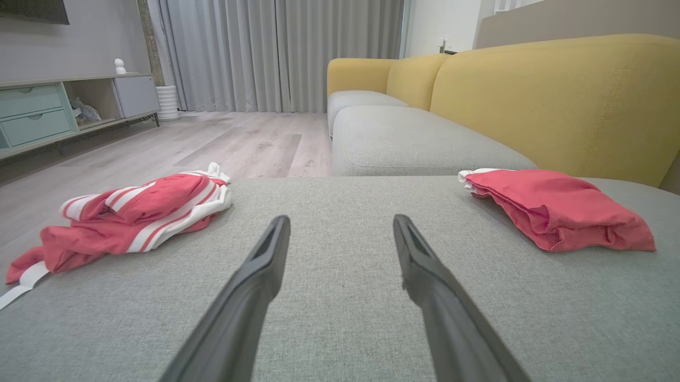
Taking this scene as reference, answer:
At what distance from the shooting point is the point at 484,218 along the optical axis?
1.054 ft

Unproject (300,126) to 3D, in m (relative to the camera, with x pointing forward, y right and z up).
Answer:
(2.733, -0.421, 0.809)

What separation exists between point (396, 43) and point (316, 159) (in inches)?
101.03

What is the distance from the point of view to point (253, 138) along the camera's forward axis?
88.70 inches

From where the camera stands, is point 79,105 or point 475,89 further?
point 79,105

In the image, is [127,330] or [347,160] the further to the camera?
[347,160]

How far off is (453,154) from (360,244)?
53.7cm

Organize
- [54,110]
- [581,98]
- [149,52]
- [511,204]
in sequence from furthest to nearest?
[149,52], [54,110], [581,98], [511,204]

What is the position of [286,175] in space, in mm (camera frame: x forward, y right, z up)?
(1502, -317, 160)

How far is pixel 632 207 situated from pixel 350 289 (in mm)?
465

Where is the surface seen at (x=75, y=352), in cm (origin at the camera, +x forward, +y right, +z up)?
(17.2, -18.9, -10.7)

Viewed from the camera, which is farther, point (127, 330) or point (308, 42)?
point (308, 42)

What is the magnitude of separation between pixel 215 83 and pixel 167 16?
0.919m

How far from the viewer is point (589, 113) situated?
2.066 feet

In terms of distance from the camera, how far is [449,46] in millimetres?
2002

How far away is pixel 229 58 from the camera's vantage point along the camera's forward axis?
330.6cm

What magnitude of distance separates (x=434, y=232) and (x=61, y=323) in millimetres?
348

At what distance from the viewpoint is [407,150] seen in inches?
27.82

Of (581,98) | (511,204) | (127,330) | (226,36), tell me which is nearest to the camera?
(127,330)

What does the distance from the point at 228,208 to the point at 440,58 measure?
172.6cm

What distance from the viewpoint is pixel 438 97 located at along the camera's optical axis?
1528mm

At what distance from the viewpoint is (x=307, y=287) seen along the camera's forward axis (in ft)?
0.736

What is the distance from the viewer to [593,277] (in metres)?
0.236
